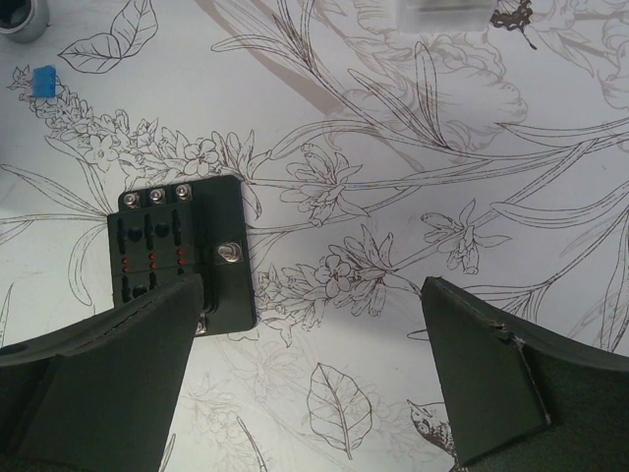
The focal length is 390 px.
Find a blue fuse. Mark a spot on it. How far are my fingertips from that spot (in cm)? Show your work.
Where the fingertips would meet: at (302, 285), depth ≈ 14.9 cm
Blue fuse: at (44, 76), depth ≈ 23.3 cm
Forward = object depth - fingertip depth = 23.3 - 14.9 = 8.4 cm
Right of the fingertips ≈ -16.1 cm
Down from the fingertips ≈ -11.7 cm
Distance = sqrt(forward^2 + right^2 + down^2) = sqrt(8.4^2 + (-16.1)^2 + (-11.7)^2) = 21.6 cm
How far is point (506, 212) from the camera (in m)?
0.204
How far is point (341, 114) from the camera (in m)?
0.217
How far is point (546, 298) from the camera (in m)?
0.198
